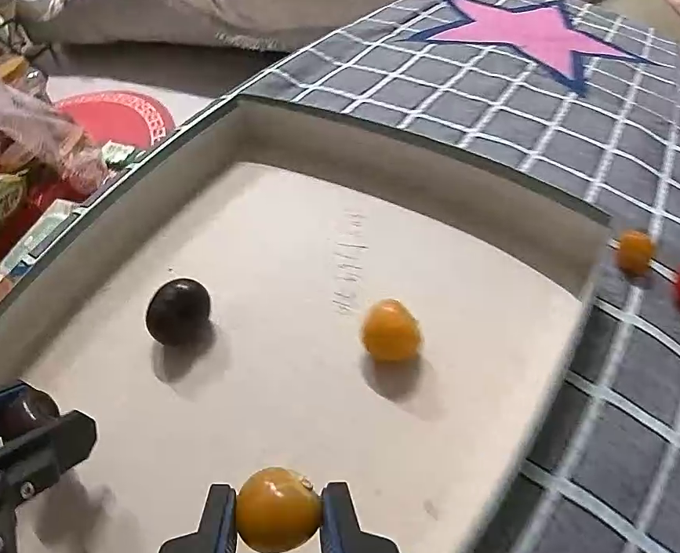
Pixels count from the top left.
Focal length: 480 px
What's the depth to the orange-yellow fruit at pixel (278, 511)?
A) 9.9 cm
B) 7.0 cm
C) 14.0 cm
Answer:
A) 9.9 cm
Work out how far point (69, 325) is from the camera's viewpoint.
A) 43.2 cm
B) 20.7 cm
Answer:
B) 20.7 cm
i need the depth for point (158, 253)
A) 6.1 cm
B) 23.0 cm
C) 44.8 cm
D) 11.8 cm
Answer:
B) 23.0 cm
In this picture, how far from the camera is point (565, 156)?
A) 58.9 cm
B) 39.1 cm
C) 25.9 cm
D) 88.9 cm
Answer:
C) 25.9 cm
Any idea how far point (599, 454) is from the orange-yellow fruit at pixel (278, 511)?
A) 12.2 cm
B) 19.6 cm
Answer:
A) 12.2 cm
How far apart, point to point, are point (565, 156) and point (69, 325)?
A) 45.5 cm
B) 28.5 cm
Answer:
B) 28.5 cm
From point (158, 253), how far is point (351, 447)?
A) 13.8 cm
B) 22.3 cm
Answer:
A) 13.8 cm
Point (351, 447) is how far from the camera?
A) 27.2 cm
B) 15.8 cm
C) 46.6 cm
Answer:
B) 15.8 cm
